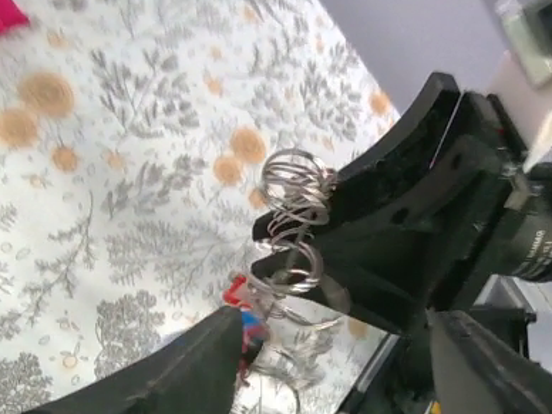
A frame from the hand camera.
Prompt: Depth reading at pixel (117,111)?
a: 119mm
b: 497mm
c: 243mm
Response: b: 497mm

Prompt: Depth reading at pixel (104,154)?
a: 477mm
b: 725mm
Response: a: 477mm

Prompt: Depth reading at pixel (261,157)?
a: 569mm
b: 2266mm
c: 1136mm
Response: a: 569mm

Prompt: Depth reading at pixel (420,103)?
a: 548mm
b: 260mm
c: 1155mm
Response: b: 260mm

